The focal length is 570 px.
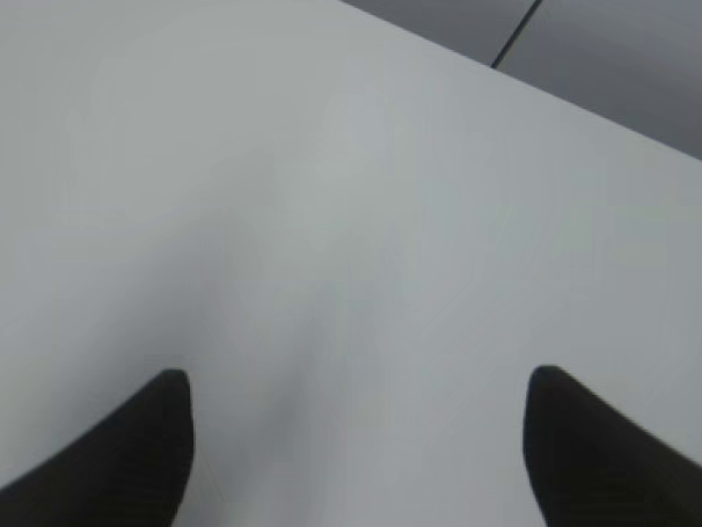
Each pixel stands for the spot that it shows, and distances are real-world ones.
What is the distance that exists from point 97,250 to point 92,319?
39mm

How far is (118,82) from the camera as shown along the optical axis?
359 millimetres

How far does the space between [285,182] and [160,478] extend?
0.893 ft

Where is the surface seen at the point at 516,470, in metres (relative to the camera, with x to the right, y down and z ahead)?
(0.089, 0.111, 0.313)

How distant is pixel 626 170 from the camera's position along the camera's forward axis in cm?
46.4

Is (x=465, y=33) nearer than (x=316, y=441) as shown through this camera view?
No

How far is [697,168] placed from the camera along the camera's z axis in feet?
1.62

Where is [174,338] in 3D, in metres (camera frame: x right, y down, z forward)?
(-0.090, 0.038, 0.291)

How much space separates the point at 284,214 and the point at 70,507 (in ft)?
0.92

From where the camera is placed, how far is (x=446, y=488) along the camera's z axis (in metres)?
0.30

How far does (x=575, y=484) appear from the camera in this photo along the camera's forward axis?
0.325 feet

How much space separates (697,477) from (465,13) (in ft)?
1.75

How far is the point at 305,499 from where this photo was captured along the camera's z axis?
0.900ft

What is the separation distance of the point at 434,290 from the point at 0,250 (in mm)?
238

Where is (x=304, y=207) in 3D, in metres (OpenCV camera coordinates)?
(-0.029, -0.035, 0.354)

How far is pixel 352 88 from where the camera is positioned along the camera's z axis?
41.9 cm

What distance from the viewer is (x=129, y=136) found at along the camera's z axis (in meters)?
0.34

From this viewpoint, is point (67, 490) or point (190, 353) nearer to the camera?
point (67, 490)

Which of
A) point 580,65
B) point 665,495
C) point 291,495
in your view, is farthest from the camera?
point 580,65

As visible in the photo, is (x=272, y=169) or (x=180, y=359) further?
(x=272, y=169)

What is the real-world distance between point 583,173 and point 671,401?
178 millimetres

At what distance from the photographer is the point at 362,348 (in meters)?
0.32

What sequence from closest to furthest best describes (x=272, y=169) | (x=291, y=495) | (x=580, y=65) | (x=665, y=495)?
1. (x=665, y=495)
2. (x=291, y=495)
3. (x=272, y=169)
4. (x=580, y=65)
